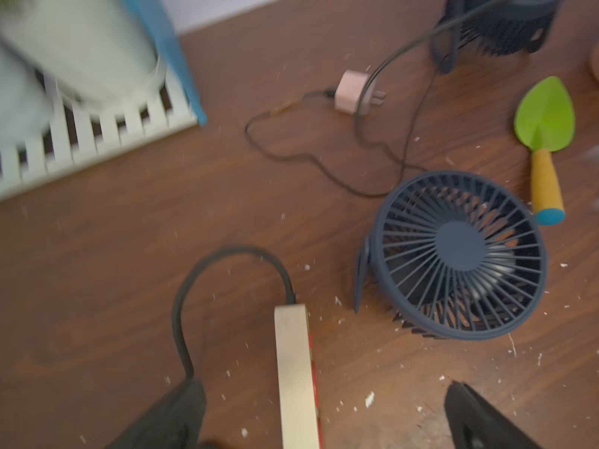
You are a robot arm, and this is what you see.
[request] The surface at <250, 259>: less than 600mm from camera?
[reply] yes
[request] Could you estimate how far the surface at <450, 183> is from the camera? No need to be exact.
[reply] It's about 194mm away.
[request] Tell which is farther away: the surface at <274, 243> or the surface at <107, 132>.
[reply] The surface at <107, 132> is the farther one.
